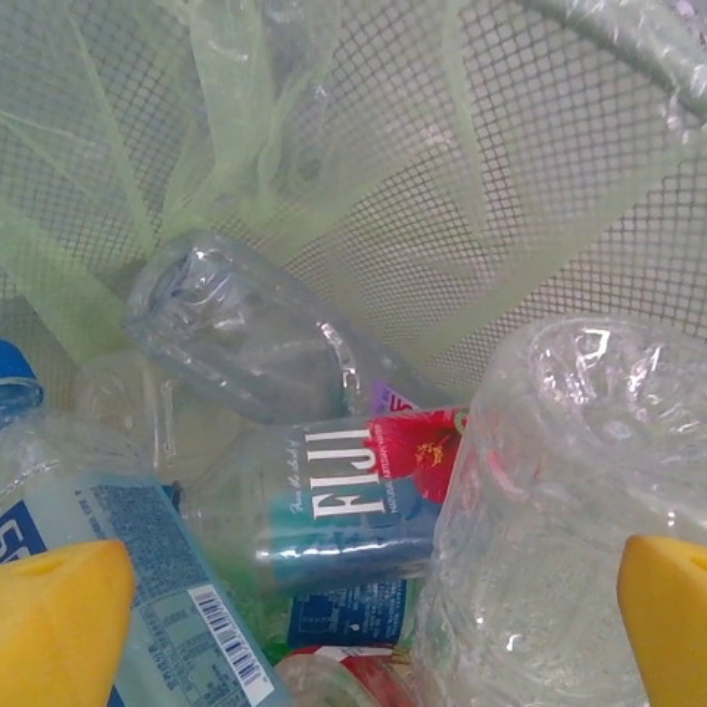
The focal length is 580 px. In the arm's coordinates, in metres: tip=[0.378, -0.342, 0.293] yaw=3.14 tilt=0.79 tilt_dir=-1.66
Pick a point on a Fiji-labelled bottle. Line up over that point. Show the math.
Fiji-labelled bottle: at (345, 508)
Going straight down, the gripper lands at: (346, 563)
Gap right in the picture ≈ 0.000 m
Gap up in the picture ≈ 0.018 m
Picture right, in the arm's axes = (cos(yaw), sin(yaw)) = (cos(3.14), sin(3.14)) = (-1.000, 0.002)
Picture up, in the arm's axes = (-sin(yaw), cos(yaw)) = (-0.002, -1.000)
Move = gap right × picture right + gap up × picture up = 0.000 × (-1.000, 0.002) + 0.018 × (-0.002, -1.000) = (0.000, -0.018) m
Target = tip + move = (0.378, -0.342) + (0.000, -0.018) = (0.378, -0.360) m
Length of the move = √(0.000² + (-0.018)²) = 0.018 m
Lined up before moving (within 0.02 m)? 0.018 < 0.02, so yes
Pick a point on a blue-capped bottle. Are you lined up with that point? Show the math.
Blue-capped bottle: at (21, 472)
Going straight down, the gripper lands at: (346, 563)
Gap right in the picture ≈ -0.085 m
Gap up in the picture ≈ 0.023 m
Picture right, in the arm's axes = (cos(yaw), sin(yaw)) = (cos(3.14), sin(3.14)) = (-1.000, 0.002)
Picture up, in the arm's axes = (-sin(yaw), cos(yaw)) = (-0.002, -1.000)
Move = gap right × picture right + gap up × picture up = -0.085 × (-1.000, 0.002) + 0.023 × (-0.002, -1.000) = (0.085, -0.023) m
Target = tip + move = (0.378, -0.342) + (0.085, -0.023) = (0.463, -0.365) m
Length of the move = √(0.085² + (-0.023)²) = 0.088 m
Lined up (within 0.02 m)? 0.088 ≥ 0.02, so no
